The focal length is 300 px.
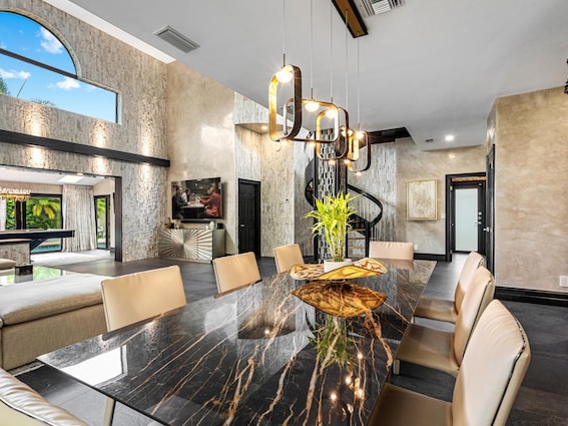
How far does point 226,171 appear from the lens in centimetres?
796

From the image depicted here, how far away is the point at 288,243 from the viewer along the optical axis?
824cm

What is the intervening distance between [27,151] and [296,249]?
20.5 ft

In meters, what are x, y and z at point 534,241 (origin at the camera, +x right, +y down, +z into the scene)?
(3.17, 0.35, 3.73)

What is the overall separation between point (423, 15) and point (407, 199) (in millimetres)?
5658

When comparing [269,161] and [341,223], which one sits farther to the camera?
[269,161]

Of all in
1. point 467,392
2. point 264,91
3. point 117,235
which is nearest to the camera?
point 467,392

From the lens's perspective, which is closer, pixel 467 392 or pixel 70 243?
pixel 467 392

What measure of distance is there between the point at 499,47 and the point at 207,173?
6.87 meters

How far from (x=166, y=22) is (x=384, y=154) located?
647 cm

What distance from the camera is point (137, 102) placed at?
8.13 meters

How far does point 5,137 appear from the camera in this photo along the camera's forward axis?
5805 millimetres

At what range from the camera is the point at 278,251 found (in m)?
2.93

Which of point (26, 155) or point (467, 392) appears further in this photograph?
point (26, 155)

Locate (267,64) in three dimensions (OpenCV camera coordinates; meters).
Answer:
(-0.16, -1.54, 3.14)

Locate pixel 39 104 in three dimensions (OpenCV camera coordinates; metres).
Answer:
(-5.05, -2.24, 6.37)

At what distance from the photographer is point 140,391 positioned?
2.73 ft

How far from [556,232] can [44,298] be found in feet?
17.7

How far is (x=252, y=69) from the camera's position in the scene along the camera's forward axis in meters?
3.26

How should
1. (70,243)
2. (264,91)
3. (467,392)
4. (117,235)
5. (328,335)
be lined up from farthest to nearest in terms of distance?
1. (70,243)
2. (117,235)
3. (264,91)
4. (328,335)
5. (467,392)

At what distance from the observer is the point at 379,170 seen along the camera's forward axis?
7926 millimetres

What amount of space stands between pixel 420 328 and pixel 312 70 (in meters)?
2.69

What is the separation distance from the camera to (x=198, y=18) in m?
2.41
